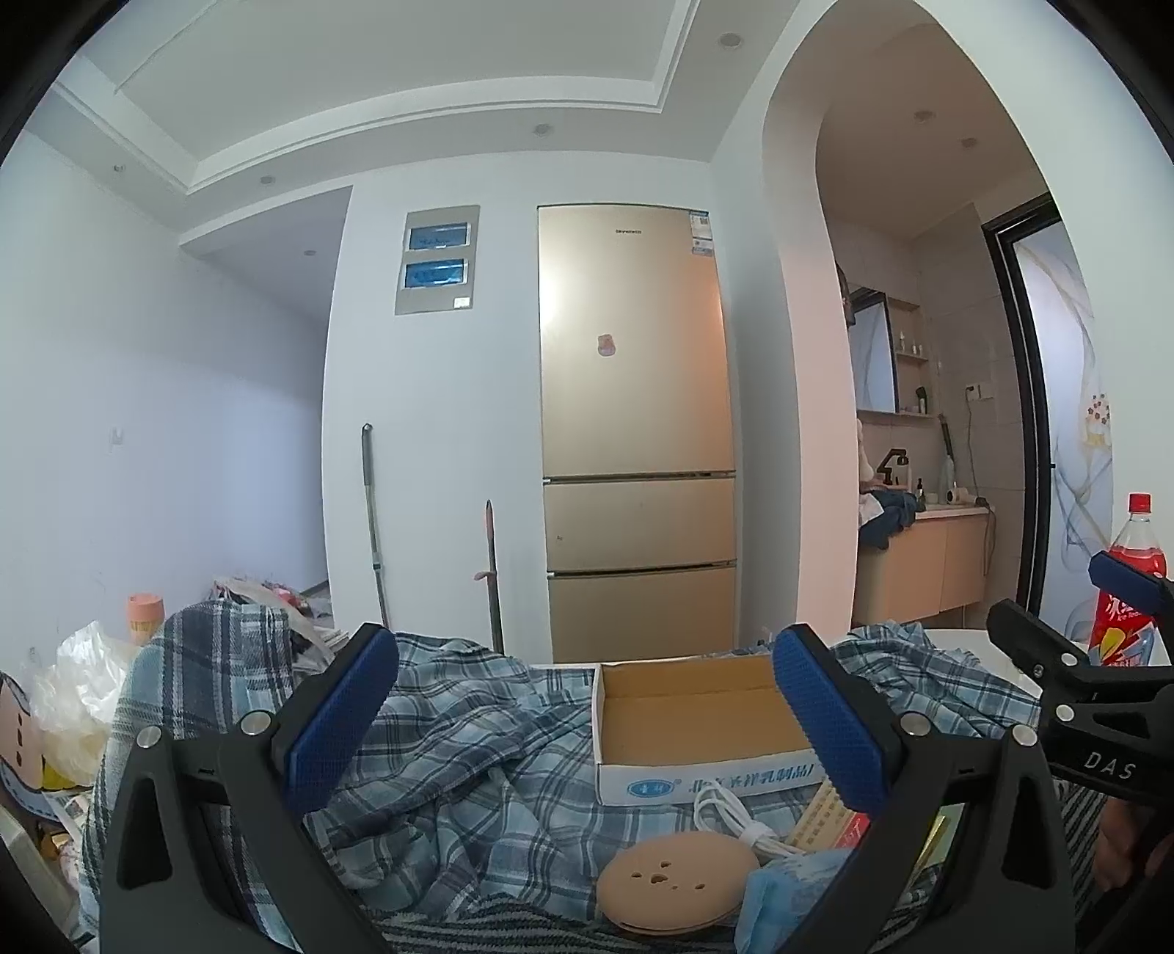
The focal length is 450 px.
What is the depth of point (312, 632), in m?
0.394
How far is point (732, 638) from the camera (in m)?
1.204
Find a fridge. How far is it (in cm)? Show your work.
Position in the image: (637, 432)
Opposite edges: (542, 434), (731, 428)
Size in pixels = sqrt((731 - 542)**2 + (434 - 428)**2) = 189 px
Physical size ~ 51.7 cm
Distance = focal length * physical size / size in pixels = 450 * 51.7 / 189 = 123.1 cm
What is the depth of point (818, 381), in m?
1.283
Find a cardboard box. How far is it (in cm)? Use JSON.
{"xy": [670, 723], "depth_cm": 38.1}
